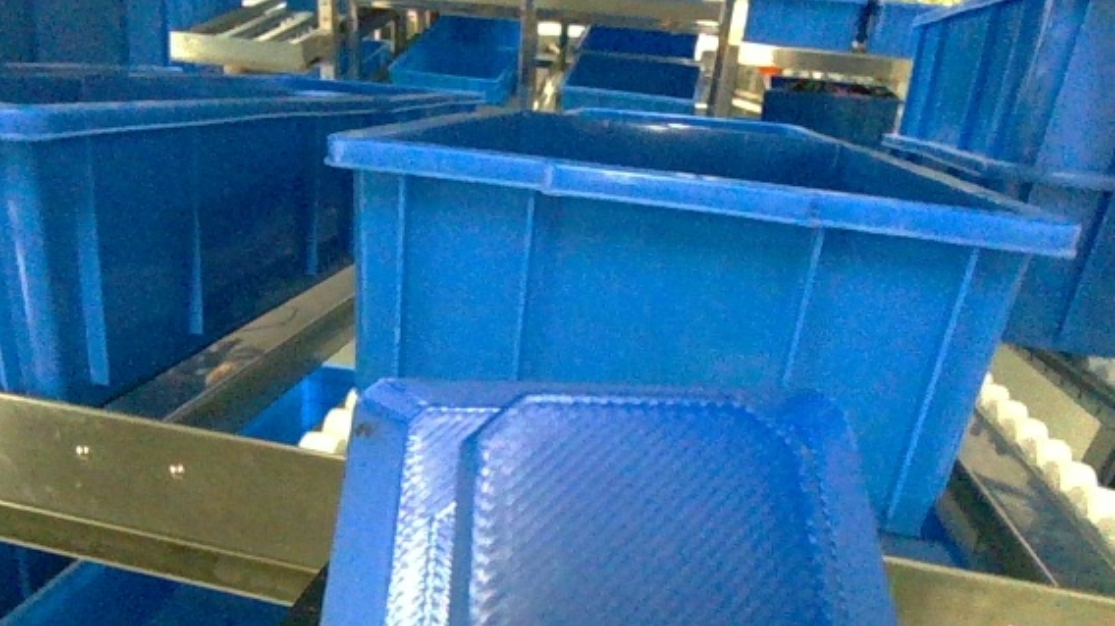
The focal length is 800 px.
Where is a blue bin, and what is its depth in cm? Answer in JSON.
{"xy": [697, 252], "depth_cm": 37.9}
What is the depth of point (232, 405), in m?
0.50
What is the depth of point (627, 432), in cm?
6.8
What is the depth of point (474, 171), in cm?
37.1
